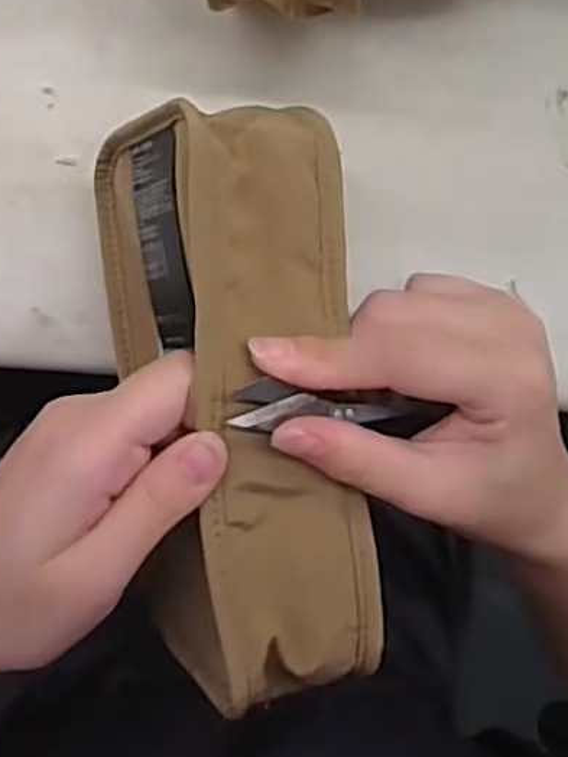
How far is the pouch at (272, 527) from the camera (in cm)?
28.4
